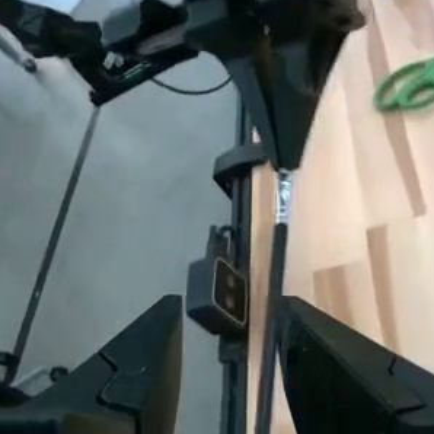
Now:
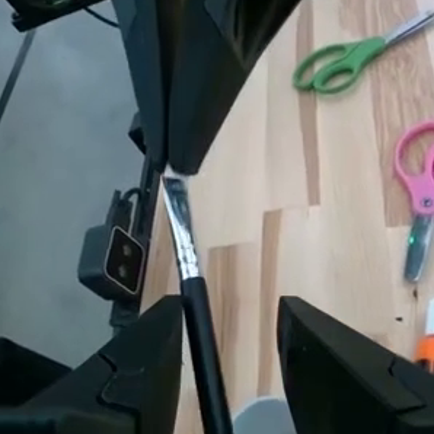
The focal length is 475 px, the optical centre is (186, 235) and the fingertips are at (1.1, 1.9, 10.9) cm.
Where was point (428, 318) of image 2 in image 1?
out of view
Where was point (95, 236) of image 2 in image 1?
[198, 269]
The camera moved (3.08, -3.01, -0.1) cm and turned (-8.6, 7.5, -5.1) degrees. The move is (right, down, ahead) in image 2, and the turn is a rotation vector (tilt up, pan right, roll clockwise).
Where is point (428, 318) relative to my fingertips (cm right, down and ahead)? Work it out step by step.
Match in image 1: out of view, so can't triangulate
Depth by eye ~ 26.2 cm
Right of the camera ~ 13.5 cm
Down from the camera ~ 4.6 cm
From the fingertips = (right, down, depth) - fingertips = (13.5, 4.6, 26.2) - (1.1, 1.9, 10.9) = (12.4, 2.7, 15.3) cm
Would the fingertips close on that exact spot? no
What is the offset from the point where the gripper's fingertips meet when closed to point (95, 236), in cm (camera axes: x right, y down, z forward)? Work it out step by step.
Match in image 1: (198, 269)
Lens distortion: small
Corrected for the turn = (198, 269) rotated by (8.6, -7.5, 5.1) degrees = (136, 196)
Shift in x = 136 - 95 = 41 px
Pixels from centre = 136 - 186 = -50 px
Depth = (focal length * move right - pixels from centre * move ahead) / shift = (475 * 3.08 - (-50) * (-0.1)) / 41 = (1463 - 5) / 41 = 1458 / 41 = 35.6 cm
Right of the camera = (x - centre x) * depth / focal length = (95 - 186) * 35.6 / 475 = -6.8 cm
Down from the camera = (y - centre y) * depth / focal length = (236 - 235) * 35.6 / 475 = 0.1 cm
From the fingertips = (right, down, depth) - fingertips = (-6.8, 0.1, 35.6) - (1.1, 1.9, 10.9) = (-7.9, -1.8, 24.7) cm
Would the fingertips close on that exact spot? no
